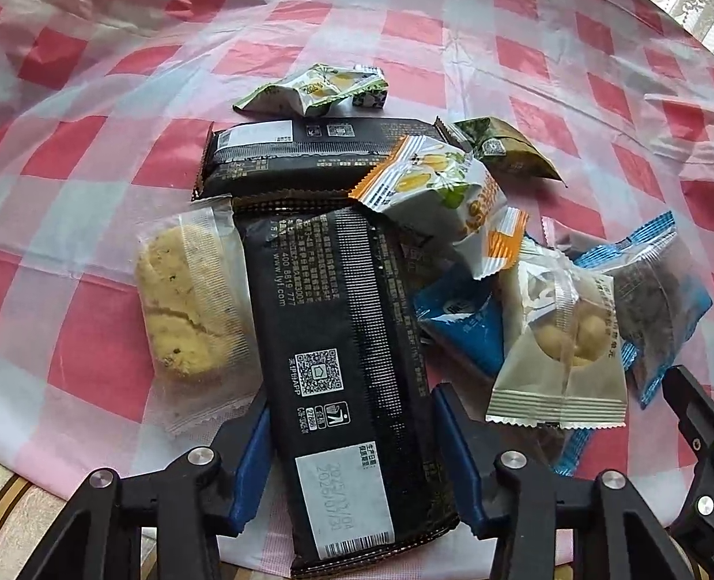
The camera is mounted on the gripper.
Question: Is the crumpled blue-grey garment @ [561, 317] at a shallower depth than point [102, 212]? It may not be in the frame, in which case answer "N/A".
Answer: N/A

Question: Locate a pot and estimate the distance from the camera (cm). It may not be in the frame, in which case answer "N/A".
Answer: N/A

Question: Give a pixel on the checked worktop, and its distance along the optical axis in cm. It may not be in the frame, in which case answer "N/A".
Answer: [478, 15], 27.8 centimeters

